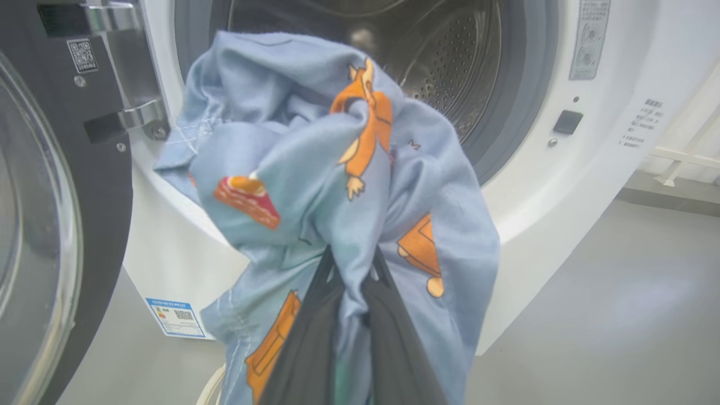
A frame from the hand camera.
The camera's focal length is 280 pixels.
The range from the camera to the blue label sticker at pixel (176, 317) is 41.3 centimetres.
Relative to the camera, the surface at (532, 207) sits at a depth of 30.9 centimetres.
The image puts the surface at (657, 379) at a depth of 51.4 centimetres.
